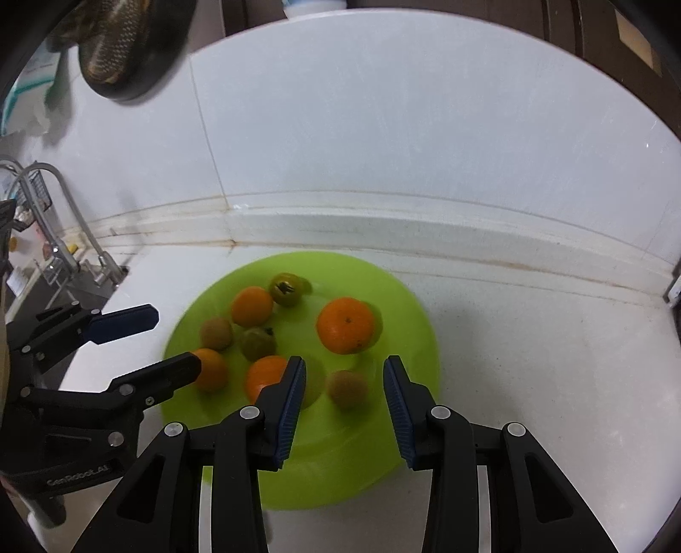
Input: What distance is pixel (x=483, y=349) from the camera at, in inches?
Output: 7.5 in or so.
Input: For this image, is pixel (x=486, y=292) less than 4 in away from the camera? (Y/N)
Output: N
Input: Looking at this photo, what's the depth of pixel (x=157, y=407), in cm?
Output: It's roughly 16.7 cm from the lens.
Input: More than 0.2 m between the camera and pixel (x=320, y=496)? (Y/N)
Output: N
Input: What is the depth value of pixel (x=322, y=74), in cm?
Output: I'd estimate 16.5 cm.
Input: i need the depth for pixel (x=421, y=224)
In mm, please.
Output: Estimated at 244 mm.
